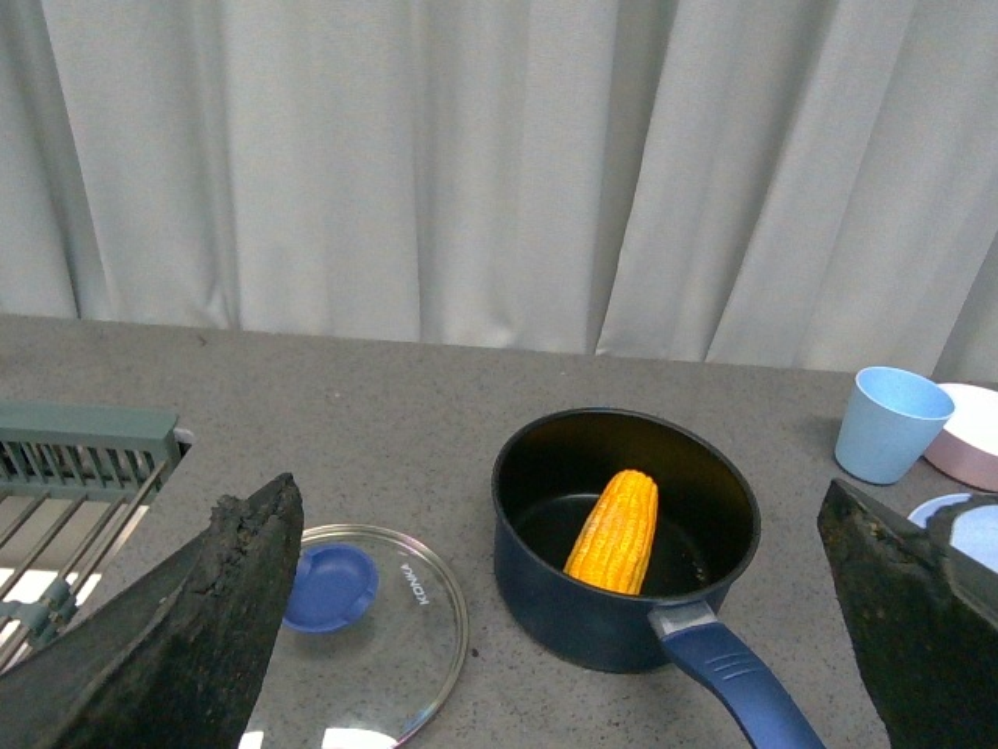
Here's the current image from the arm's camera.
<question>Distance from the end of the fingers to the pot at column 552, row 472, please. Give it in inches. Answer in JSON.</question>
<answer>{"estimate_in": 15.3}</answer>
